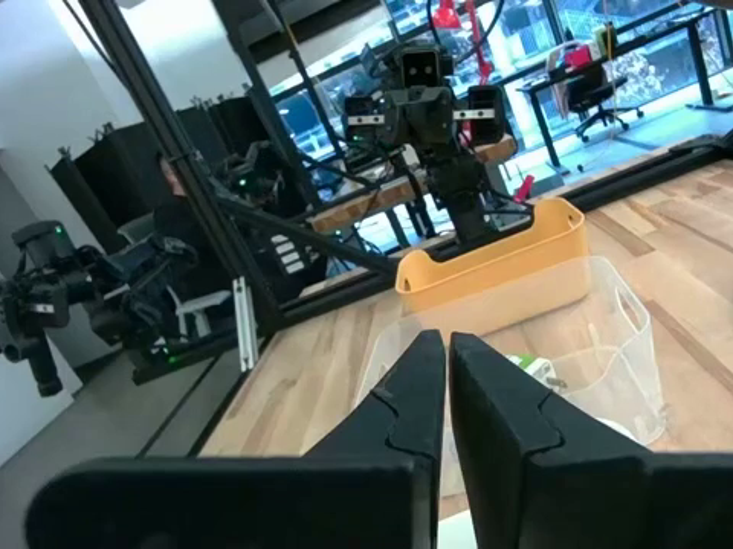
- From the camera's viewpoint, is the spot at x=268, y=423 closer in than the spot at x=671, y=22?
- yes
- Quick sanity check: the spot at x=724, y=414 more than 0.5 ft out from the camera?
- yes
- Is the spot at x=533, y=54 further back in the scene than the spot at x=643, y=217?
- yes
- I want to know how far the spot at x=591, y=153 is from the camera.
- 10.8 ft
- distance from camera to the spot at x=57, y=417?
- 11.2 ft
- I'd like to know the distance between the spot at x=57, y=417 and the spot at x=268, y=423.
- 11.5 ft
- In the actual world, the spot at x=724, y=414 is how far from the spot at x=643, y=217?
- 1.2 ft
